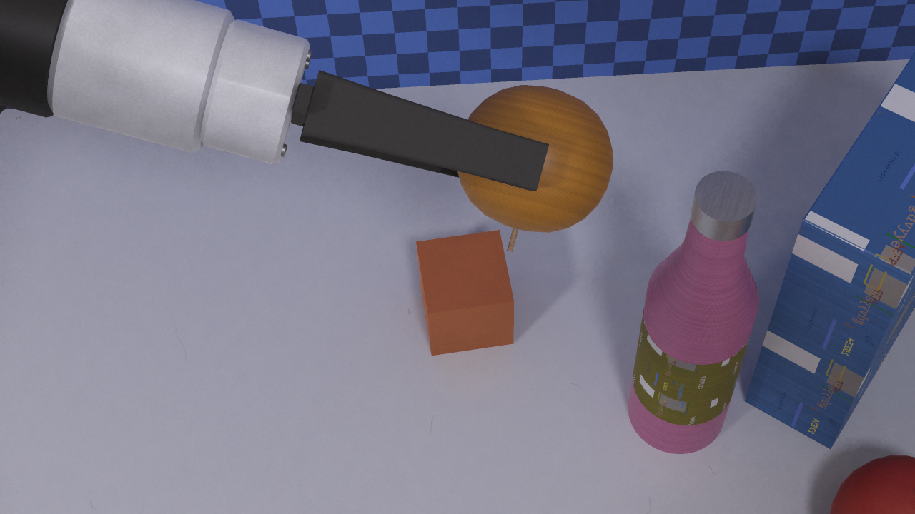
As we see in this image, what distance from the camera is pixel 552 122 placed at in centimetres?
57.0

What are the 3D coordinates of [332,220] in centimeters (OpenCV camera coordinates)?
(-8.6, -2.5, 95.4)

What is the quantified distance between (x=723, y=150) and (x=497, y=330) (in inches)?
8.80

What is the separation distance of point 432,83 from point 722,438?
33.7 cm

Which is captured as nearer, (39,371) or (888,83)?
(39,371)

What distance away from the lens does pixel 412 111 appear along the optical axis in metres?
0.542

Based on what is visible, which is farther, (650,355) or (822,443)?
(822,443)

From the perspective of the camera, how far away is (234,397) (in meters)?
0.883

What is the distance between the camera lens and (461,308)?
851 mm

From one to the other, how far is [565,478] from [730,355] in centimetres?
14.7

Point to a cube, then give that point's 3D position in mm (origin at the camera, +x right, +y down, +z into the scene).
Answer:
(466, 292), at (5, 22, 858)

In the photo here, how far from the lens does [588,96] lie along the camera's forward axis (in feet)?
3.303

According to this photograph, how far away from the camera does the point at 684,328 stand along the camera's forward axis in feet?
2.411

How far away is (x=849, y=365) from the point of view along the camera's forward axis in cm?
77.2

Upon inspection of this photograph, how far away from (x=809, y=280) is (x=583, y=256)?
221 millimetres

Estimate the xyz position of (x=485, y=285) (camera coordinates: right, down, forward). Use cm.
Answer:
(1.7, 1.7, 86.0)

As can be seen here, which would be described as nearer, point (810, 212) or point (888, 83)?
point (810, 212)

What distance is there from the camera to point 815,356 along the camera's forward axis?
0.786 m
